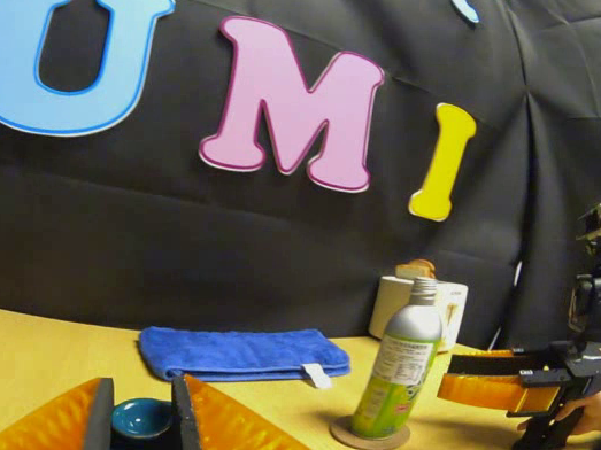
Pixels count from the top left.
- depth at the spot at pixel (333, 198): 704mm
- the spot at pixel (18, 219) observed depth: 434mm
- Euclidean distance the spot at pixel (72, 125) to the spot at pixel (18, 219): 194mm
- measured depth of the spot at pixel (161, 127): 523mm
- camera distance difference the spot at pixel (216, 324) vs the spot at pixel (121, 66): 163mm
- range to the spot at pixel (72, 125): 443mm
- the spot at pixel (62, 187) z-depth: 460mm
